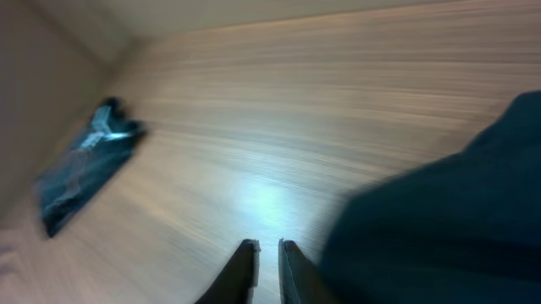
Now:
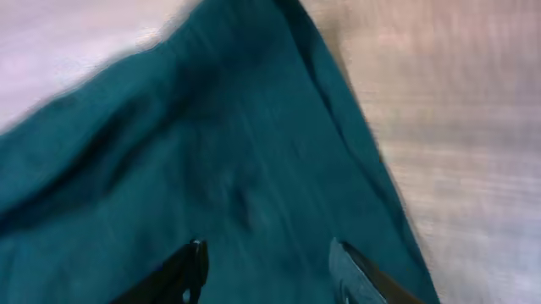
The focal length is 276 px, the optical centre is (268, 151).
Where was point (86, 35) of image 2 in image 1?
[320, 82]
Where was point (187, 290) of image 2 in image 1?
on the gripper
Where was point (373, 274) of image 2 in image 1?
on the gripper
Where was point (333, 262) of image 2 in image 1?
on the gripper
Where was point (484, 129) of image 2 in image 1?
out of view
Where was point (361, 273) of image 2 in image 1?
on the gripper
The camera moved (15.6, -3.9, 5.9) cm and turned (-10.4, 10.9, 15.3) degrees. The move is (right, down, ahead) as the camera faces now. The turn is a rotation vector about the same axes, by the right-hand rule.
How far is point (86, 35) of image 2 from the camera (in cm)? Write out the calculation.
In image 1: (320, 82)
Lens distortion: small
Without the rotation = (320, 82) rotated by (10.4, -10.9, -15.3) degrees = (241, 22)
Disparity in x = 241 − 86 = 155 px
Pixels from centre = 241 − 268 = -27 px
Depth = (focal length × move right − pixels from centre × move ahead) ÷ disparity = (276 × 15.6 − (-27) × 5.9) ÷ 155 = (4305.6 − (-159.3)) ÷ 155 = 4464.9 ÷ 155 = 28.8 cm
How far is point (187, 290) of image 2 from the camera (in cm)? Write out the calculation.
In image 1: it moves with the camera, so can't triangulate
Estimated depth ≈ 7.5 cm
